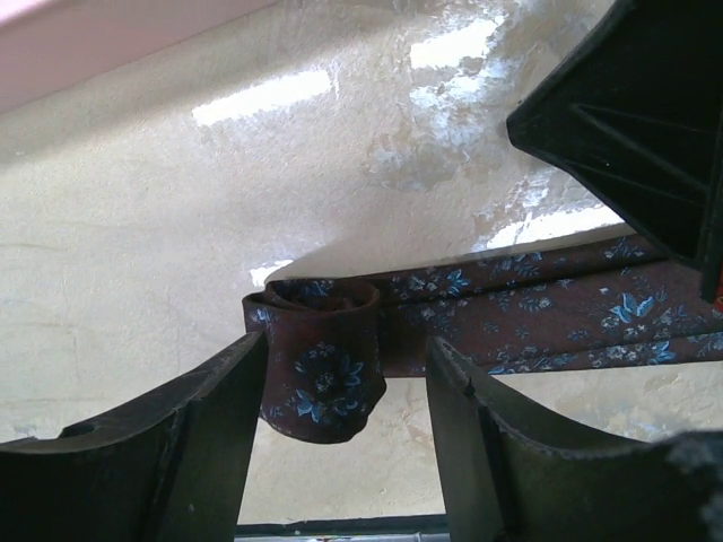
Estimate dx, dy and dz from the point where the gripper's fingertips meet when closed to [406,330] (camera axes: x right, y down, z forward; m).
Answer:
(0.024, 0.000, 0.045)

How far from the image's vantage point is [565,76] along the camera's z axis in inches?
4.55

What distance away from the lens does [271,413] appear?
0.529ft

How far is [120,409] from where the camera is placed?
0.280ft

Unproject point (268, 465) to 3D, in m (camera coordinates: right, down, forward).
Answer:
(-0.056, 0.106, 0.243)

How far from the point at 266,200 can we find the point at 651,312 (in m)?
0.165

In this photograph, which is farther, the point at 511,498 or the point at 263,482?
the point at 263,482

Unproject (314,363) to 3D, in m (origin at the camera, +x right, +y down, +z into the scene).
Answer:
(-0.018, 0.030, 0.149)

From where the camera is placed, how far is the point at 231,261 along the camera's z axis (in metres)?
0.206

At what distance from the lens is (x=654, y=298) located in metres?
0.172

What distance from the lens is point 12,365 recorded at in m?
0.247

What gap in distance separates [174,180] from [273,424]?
116mm

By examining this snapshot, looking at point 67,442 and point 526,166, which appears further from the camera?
point 526,166

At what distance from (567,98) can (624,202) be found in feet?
0.107

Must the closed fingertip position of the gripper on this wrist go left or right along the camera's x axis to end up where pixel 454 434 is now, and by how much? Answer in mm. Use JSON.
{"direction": "right", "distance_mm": 28}

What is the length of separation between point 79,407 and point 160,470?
0.225 m

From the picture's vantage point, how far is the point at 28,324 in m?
0.236

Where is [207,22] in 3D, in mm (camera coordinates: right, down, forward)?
(-63, -98, 169)

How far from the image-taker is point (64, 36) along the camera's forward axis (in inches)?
4.88

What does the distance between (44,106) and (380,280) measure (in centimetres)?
16.9

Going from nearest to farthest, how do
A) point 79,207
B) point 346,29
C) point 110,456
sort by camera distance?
1. point 110,456
2. point 346,29
3. point 79,207

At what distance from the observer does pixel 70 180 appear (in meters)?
0.205

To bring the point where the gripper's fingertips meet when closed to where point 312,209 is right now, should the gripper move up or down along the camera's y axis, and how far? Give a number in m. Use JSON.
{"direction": "up", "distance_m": 0.053}

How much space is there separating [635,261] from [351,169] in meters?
0.119

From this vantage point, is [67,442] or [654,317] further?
[654,317]

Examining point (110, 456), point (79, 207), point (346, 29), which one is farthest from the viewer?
point (79, 207)

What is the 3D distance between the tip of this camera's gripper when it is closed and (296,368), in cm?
1.9
